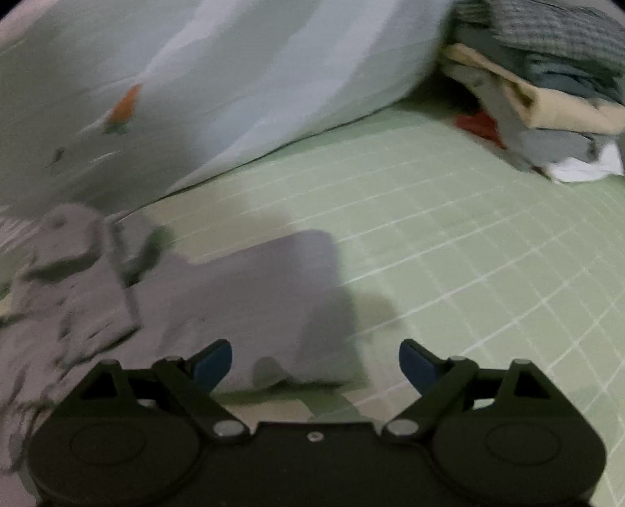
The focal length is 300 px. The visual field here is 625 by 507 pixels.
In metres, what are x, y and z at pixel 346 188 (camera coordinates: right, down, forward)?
(0.038, -0.072, 0.321)

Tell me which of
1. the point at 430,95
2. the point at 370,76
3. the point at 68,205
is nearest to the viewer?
the point at 68,205

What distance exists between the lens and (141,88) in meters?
0.267

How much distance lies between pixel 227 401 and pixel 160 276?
0.141 m

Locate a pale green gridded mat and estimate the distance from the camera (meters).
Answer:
(451, 240), 0.242 meters

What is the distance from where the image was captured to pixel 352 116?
1.392ft

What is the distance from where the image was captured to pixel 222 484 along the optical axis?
0.038 metres

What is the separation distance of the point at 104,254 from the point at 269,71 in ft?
0.936

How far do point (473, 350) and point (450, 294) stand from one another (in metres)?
0.049

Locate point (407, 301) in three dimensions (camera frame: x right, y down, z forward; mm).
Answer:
(70, 35, 207)

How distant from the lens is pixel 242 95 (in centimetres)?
32.7

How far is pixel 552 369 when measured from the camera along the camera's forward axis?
5.65 inches

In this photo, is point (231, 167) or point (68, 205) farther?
point (231, 167)

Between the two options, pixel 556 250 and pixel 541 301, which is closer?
pixel 541 301

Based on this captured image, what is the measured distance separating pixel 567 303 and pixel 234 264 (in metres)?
0.290

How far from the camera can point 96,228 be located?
0.270 m

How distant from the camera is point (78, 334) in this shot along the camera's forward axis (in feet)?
0.686

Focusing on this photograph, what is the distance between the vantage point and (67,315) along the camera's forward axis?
0.747ft
